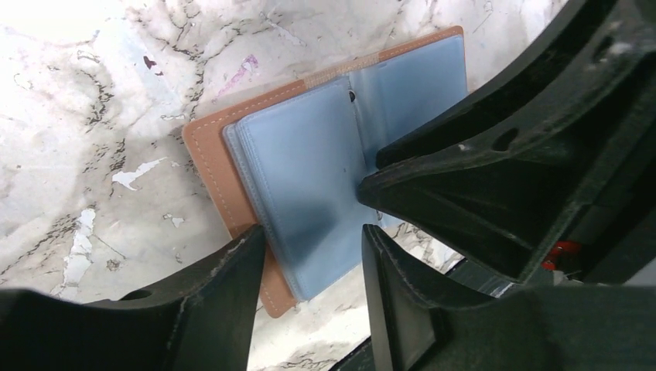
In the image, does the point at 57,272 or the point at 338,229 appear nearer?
the point at 57,272

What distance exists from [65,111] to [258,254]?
0.282ft

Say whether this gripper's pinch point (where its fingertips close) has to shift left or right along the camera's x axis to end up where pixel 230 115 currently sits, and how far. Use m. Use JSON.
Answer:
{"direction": "left", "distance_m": 0.034}

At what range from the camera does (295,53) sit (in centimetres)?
15.1

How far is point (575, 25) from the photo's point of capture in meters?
0.106

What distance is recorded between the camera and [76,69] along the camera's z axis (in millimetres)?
116

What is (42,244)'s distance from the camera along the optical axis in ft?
0.415

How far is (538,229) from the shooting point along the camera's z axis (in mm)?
118

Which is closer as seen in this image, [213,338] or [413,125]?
[213,338]

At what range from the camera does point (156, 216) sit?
0.471 ft

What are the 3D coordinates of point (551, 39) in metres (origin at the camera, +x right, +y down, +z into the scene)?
(0.075, -0.051, 0.113)

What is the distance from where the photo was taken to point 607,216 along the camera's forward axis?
10.6 cm

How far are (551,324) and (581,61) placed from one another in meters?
0.082

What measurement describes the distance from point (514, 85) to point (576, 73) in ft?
0.145

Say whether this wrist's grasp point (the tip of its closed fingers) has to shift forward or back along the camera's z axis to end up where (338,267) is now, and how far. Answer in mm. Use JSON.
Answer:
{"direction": "forward", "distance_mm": 33}

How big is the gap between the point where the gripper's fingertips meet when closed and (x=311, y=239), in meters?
0.018

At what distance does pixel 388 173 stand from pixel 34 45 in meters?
0.136

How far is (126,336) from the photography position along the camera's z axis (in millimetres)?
49

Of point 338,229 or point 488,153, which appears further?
point 338,229

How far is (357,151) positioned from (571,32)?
3.69 inches

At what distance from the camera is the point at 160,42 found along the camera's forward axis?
0.125 metres

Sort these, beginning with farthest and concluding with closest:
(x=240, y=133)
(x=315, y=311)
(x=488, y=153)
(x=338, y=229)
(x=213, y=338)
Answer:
(x=315, y=311) → (x=338, y=229) → (x=240, y=133) → (x=488, y=153) → (x=213, y=338)

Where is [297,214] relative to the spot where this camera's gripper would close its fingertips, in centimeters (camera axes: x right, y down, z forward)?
(-0.9, -0.7, 0.7)

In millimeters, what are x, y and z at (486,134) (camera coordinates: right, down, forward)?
(52, -19, 112)

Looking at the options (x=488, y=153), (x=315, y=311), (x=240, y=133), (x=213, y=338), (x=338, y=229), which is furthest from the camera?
(x=315, y=311)

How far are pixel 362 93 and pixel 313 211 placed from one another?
6.1 cm

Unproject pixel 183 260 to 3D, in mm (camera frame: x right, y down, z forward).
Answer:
(-69, 33, 155)
